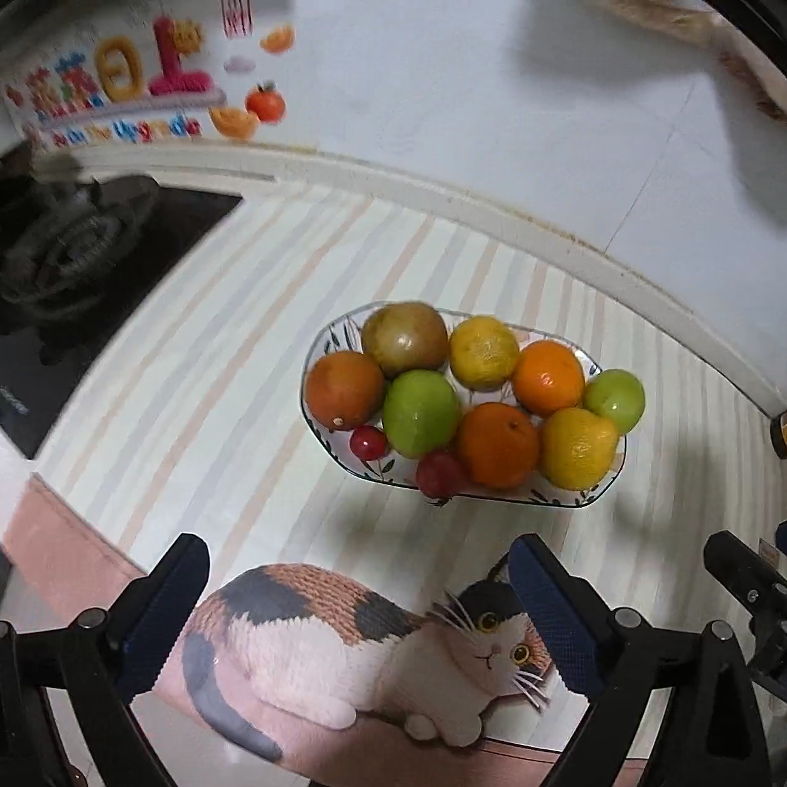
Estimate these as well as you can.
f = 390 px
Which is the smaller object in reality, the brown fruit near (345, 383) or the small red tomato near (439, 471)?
The small red tomato.

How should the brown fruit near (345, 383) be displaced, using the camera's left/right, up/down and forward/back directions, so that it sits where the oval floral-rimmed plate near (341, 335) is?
Left: 5 millimeters / up: 47 millimeters / forward: 66 millimeters.

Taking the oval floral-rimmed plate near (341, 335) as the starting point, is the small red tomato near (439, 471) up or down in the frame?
Down.

